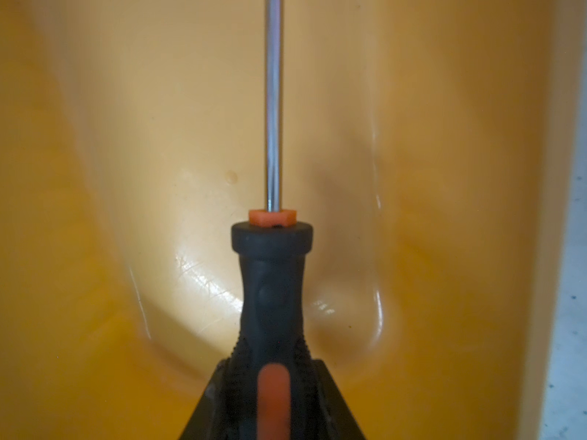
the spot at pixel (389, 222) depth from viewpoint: 10.8 centimeters.
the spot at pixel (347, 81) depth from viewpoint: 10.0 centimeters.
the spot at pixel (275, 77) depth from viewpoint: 7.8 centimeters.
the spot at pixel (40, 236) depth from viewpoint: 8.2 centimeters.
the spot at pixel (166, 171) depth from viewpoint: 10.7 centimeters.
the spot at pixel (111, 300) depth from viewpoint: 10.7 centimeters.
